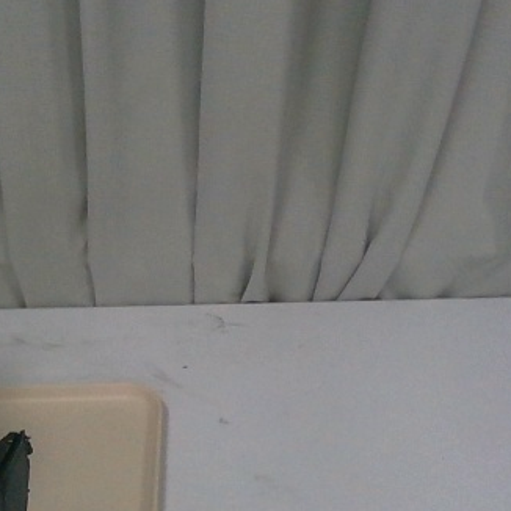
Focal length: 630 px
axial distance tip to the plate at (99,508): 210 millimetres
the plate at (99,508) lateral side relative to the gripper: left
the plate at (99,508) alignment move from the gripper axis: left: 81 millimetres, down: 258 millimetres
